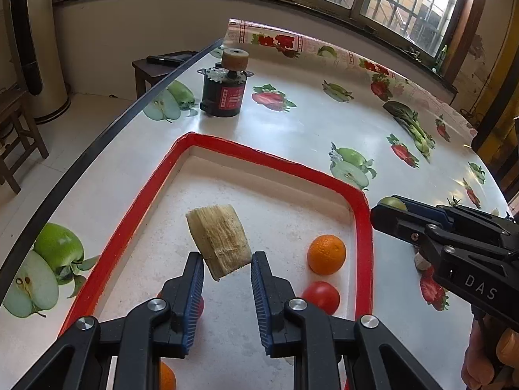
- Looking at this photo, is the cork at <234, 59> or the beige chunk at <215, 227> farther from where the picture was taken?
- the cork
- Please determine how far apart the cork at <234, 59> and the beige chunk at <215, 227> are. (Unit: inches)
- approx. 9.3 inches
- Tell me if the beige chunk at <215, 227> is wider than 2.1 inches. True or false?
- false
